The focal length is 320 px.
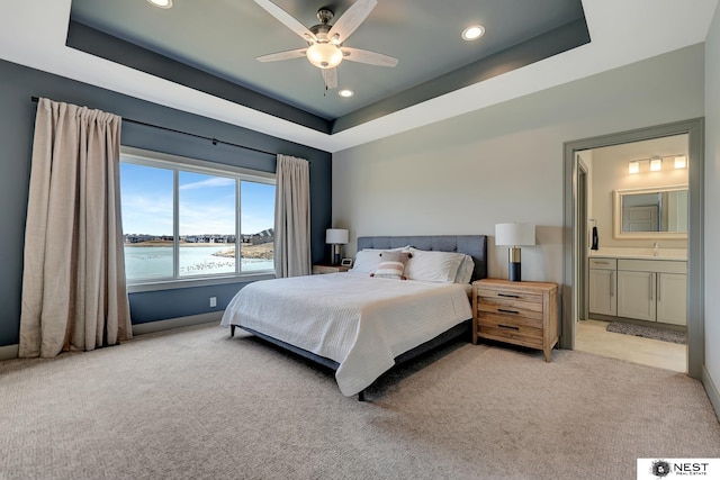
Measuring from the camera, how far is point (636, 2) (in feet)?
6.93

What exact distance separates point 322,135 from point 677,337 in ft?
16.6

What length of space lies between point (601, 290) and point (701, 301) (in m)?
1.90

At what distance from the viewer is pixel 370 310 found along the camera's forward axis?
233 centimetres

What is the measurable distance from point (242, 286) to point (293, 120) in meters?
2.44

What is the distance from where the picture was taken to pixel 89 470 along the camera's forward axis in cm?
150

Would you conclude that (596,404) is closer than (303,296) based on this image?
Yes

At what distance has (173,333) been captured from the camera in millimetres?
3705

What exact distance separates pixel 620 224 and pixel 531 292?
9.20 feet

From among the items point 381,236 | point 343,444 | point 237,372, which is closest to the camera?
point 343,444

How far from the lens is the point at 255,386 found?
7.89 feet

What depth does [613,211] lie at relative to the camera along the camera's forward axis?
4633mm

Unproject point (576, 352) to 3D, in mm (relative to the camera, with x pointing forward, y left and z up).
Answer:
(3119, -2133, -1108)

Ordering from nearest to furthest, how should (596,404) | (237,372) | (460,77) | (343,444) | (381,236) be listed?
(343,444) → (596,404) → (237,372) → (460,77) → (381,236)

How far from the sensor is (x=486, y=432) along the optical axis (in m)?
1.81

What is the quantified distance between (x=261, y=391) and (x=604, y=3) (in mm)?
3583

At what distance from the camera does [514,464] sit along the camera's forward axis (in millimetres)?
1545

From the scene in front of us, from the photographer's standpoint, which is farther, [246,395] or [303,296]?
[303,296]

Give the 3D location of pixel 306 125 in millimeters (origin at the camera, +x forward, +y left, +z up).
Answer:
(4492, 758, 1628)

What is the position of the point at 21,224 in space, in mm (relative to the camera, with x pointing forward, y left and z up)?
(2957, 3157, 147)

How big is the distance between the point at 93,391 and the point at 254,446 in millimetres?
1482

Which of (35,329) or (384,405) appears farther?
(35,329)

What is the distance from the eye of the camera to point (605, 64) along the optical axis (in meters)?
2.87
